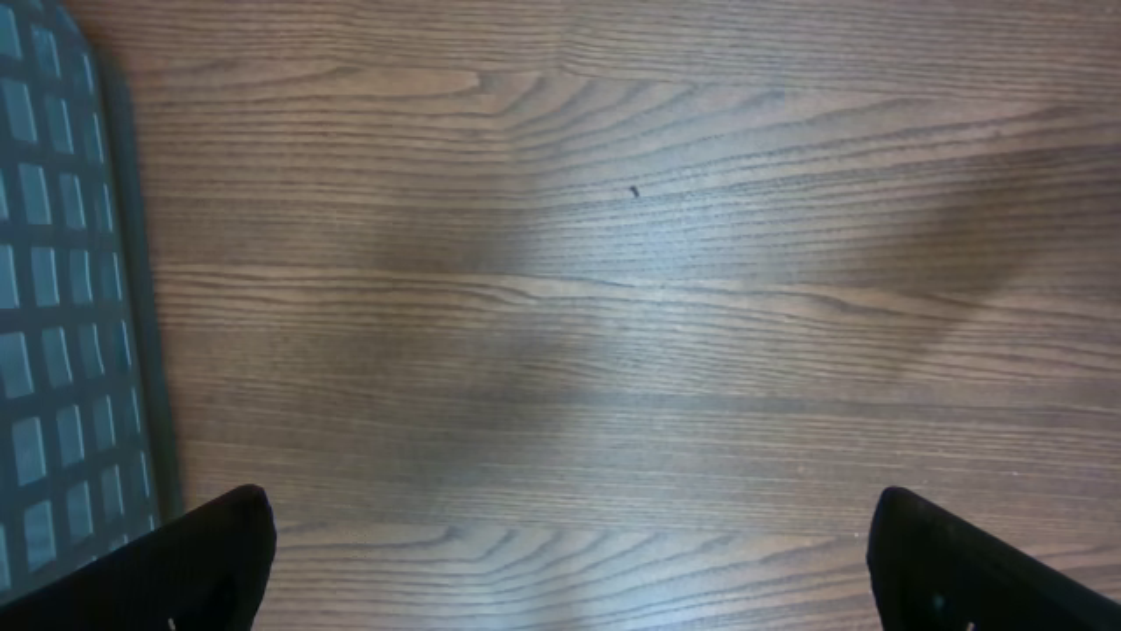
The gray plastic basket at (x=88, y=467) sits 28.3 cm from the camera.
